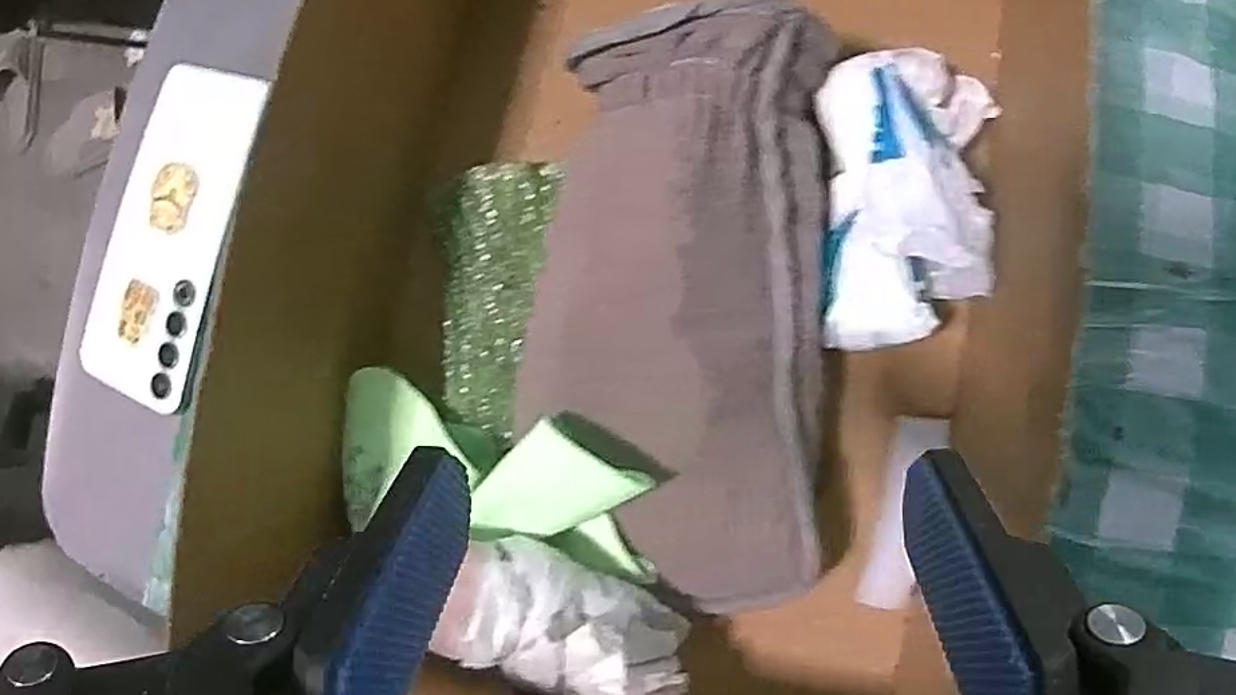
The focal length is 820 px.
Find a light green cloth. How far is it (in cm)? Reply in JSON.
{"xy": [540, 482], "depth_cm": 24.8}
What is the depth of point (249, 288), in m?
0.22
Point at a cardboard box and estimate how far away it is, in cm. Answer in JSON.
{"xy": [1049, 201], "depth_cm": 21.1}
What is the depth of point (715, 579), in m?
0.26
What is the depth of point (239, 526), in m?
0.22
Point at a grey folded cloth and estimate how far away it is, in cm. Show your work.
Pixel: (687, 308)
Edge pixels: (533, 301), (823, 306)
Size in pixels = sqrt((823 - 533)^2 + (306 - 301)^2) = 290 px
True size ≈ 9.3 cm
Distance from the camera = focal length * true size / size in pixels = 820 * 9.3 / 290 = 26.3 cm
